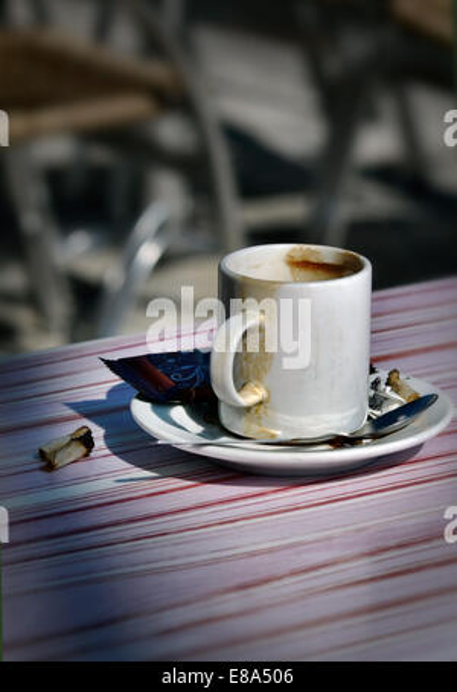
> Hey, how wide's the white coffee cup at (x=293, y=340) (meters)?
0.064
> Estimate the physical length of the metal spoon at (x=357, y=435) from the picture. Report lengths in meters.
0.120
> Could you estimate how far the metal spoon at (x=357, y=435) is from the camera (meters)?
0.762
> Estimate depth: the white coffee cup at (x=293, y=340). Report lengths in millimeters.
748
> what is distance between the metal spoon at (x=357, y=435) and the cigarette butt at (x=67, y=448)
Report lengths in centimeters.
12.8
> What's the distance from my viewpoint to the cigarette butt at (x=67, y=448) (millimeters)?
788
